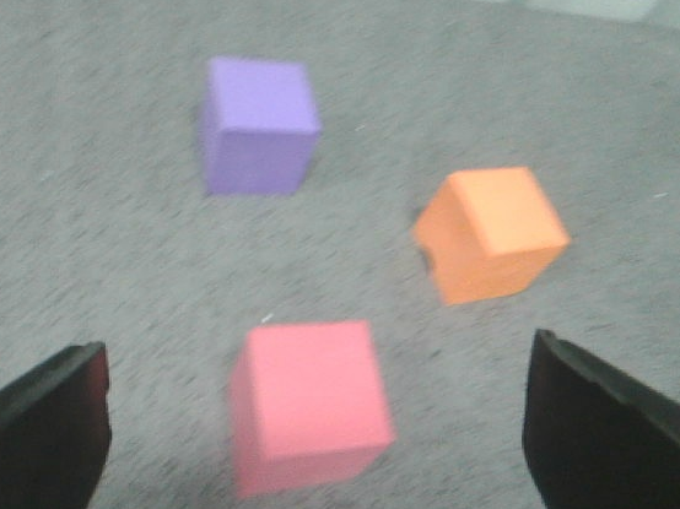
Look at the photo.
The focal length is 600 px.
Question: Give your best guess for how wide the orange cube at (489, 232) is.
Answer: It's about 8.3 centimetres across.

